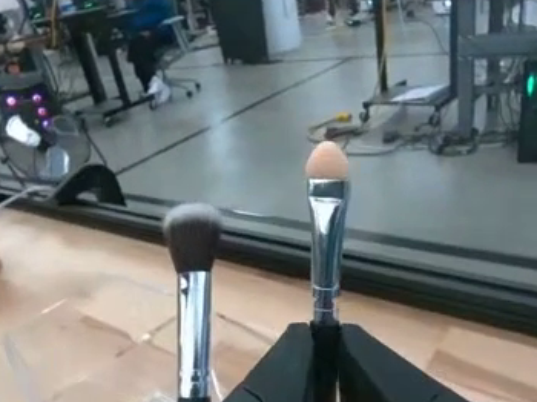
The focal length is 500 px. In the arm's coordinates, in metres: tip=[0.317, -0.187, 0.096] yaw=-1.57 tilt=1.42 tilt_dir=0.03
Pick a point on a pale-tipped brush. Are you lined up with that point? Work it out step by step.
Pale-tipped brush: pixel (324, 240)
Going straight down, the gripper lands at: (323, 340)
Gap right in the picture ≈ 0.003 m
Gap up in the picture ≈ 0.006 m
Picture right, in the arm's axes = (cos(yaw), sin(yaw)) = (cos(-1.57), sin(-1.57)) = (0.001, -1.000)
Picture up, in the arm's axes = (-sin(yaw), cos(yaw)) = (1.000, 0.001)
Move = gap right × picture right + gap up × picture up = 0.003 × (0.001, -1.000) + 0.006 × (1.000, 0.001) = (0.006, -0.003) m
New position = tip + move = (0.317, -0.187) + (0.006, -0.003) = (0.323, -0.190) m
Distance to move = √(0.006² + (-0.003)²) = 0.007 m
Lined up (within 0.02 m)? 0.007 < 0.02, so yes
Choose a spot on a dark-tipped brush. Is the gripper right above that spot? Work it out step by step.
Dark-tipped brush: pixel (192, 290)
Going straight down, the gripper lands at: (323, 340)
Gap right in the picture ≈ -0.044 m
Gap up in the picture ≈ 0.063 m
Picture right, in the arm's axes = (cos(yaw), sin(yaw)) = (cos(-1.57), sin(-1.57)) = (0.001, -1.000)
Picture up, in the arm's axes = (-sin(yaw), cos(yaw)) = (1.000, 0.001)
Move = gap right × picture right + gap up × picture up = -0.044 × (0.001, -1.000) + 0.063 × (1.000, 0.001) = (0.063, 0.044) m
New position = tip + move = (0.317, -0.187) + (0.063, 0.044) = (0.380, -0.143) m
Distance to move = √(0.063² + 0.044²) = 0.077 m
Lined up (within 0.02 m)? 0.077 ≥ 0.02, so no
